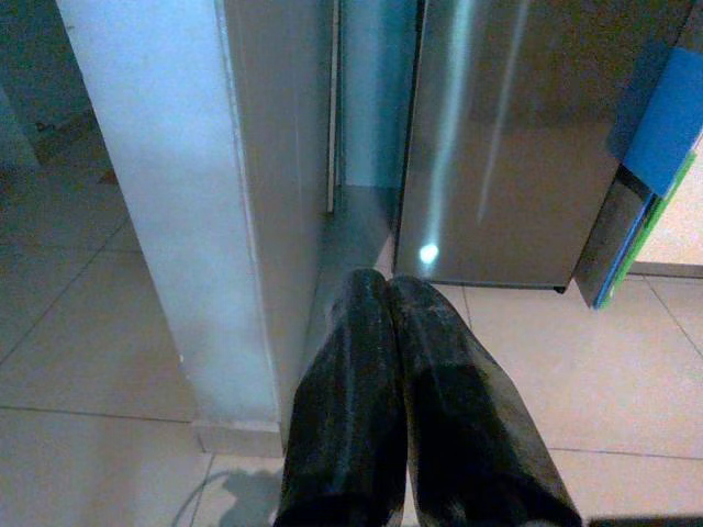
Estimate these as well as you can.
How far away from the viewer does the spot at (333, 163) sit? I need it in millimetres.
approximately 1233mm

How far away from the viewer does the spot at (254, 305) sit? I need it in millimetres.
approximately 599mm

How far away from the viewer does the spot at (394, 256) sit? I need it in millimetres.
approximately 1149mm

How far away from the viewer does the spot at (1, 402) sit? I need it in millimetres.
approximately 888mm

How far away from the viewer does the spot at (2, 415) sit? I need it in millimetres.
approximately 873mm

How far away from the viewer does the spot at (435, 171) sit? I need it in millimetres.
approximately 985mm

